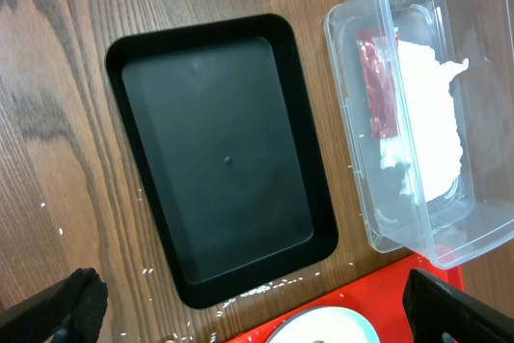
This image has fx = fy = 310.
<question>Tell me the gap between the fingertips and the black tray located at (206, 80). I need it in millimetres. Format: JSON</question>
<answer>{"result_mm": 285}</answer>
